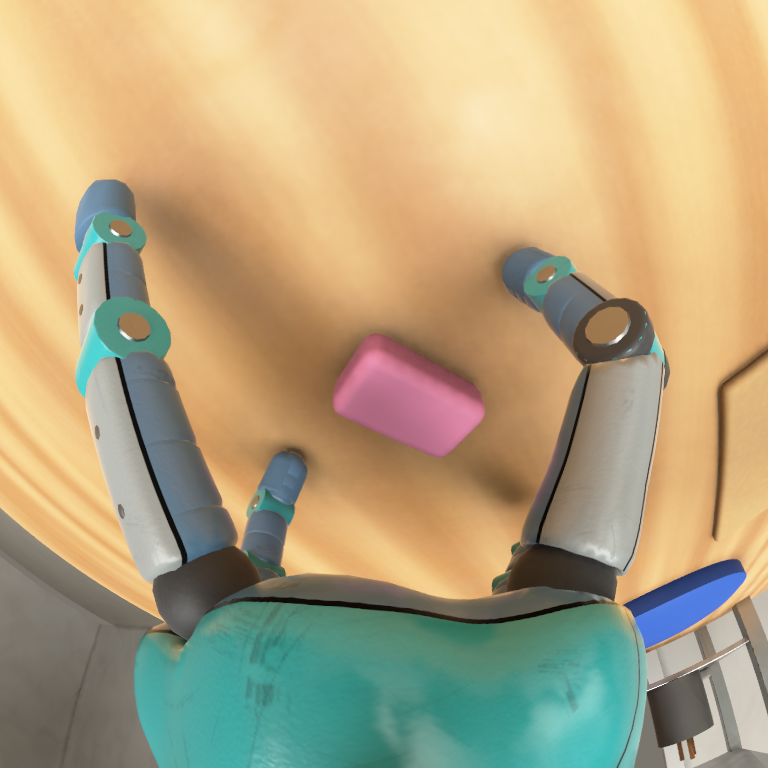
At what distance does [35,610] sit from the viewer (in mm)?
2512

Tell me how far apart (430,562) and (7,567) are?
16.767 feet

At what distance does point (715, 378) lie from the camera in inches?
5.06

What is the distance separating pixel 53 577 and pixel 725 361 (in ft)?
14.435

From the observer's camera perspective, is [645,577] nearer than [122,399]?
No

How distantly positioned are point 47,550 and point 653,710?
3.551 m

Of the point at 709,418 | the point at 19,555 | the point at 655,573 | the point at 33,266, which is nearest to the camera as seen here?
the point at 33,266

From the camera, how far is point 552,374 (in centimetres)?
12.8

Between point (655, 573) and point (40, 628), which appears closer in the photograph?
point (655, 573)

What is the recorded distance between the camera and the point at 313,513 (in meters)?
0.176

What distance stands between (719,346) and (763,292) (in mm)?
33

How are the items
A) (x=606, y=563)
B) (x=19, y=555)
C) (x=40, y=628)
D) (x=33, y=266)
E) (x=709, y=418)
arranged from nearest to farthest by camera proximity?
(x=606, y=563)
(x=33, y=266)
(x=709, y=418)
(x=19, y=555)
(x=40, y=628)

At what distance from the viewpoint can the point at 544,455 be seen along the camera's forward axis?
0.152 meters

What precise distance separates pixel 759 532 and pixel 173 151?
515 mm

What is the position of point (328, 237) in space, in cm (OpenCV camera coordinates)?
(-1.5, -4.1, 10.1)

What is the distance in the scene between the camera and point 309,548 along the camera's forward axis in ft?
0.643

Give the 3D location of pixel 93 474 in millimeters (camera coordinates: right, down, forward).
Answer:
(-160, 50, 167)

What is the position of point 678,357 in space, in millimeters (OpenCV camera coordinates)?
(117, -11, 123)

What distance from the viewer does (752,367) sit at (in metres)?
0.119

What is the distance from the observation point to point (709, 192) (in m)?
0.085

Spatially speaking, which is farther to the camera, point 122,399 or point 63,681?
point 63,681

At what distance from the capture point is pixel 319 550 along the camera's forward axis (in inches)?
7.75

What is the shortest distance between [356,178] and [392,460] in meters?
0.105
